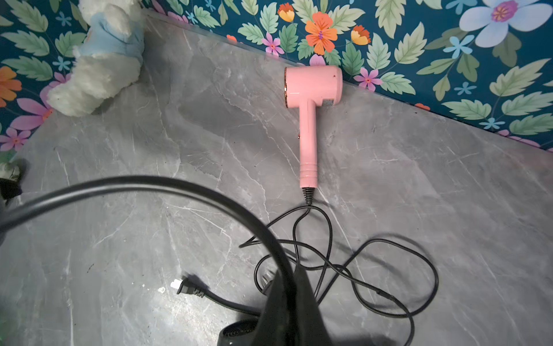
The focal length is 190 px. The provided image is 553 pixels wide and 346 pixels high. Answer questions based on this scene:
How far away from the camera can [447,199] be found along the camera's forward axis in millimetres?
358

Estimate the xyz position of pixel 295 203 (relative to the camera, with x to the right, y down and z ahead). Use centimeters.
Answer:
(2.0, 6.3, 37.7)

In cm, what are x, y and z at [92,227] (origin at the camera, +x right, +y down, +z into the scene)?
(-39.2, 11.3, 39.3)

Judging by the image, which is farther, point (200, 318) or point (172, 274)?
point (172, 274)

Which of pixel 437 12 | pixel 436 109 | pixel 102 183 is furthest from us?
pixel 436 109

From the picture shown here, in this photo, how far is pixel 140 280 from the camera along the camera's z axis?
0.357 m

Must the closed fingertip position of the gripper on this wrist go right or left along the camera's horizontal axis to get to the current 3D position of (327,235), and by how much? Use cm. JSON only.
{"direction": "right", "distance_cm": 7.8}

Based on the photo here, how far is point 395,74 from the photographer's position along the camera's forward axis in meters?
0.386

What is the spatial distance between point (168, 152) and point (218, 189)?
0.147 m

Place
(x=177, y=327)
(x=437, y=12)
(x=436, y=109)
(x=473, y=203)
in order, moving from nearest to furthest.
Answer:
1. (x=437, y=12)
2. (x=177, y=327)
3. (x=473, y=203)
4. (x=436, y=109)

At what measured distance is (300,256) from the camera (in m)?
0.349

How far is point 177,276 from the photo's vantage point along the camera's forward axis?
35.4cm

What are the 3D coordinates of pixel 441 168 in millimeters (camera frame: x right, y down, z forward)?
(302, 0, 375)

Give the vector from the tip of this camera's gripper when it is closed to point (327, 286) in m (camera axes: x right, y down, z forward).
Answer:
(0.072, 0.137, 0.236)

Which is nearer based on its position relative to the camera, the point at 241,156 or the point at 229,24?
the point at 241,156

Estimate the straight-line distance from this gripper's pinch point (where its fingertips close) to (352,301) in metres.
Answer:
0.297

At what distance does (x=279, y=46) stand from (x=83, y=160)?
512 mm

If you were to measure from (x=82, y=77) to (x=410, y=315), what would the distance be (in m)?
0.681

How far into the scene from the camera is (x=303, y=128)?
37.8 cm

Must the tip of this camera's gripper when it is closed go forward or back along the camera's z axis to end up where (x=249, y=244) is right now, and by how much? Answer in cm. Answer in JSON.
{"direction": "forward", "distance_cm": 26.3}

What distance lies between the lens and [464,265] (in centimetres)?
32.6

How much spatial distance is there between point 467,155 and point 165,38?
30.38 inches

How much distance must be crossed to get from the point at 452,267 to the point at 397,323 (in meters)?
0.129

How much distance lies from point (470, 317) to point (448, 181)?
0.682 ft

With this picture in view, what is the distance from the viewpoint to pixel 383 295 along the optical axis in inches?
12.26

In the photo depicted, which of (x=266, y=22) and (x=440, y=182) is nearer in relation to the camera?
(x=440, y=182)

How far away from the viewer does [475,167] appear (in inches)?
14.58
